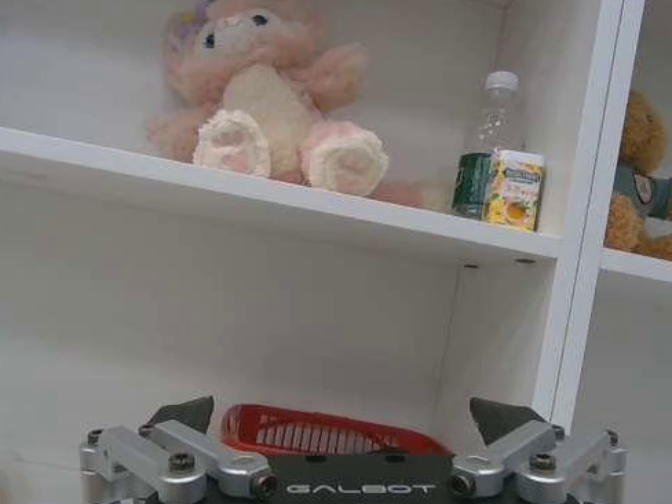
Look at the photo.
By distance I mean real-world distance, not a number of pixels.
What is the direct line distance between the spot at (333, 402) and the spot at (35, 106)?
20.2 inches.
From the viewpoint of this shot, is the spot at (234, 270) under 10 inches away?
No.
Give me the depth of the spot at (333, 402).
26.2 inches.
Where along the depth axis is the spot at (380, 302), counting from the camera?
26.7 inches.
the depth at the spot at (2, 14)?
25.5 inches.
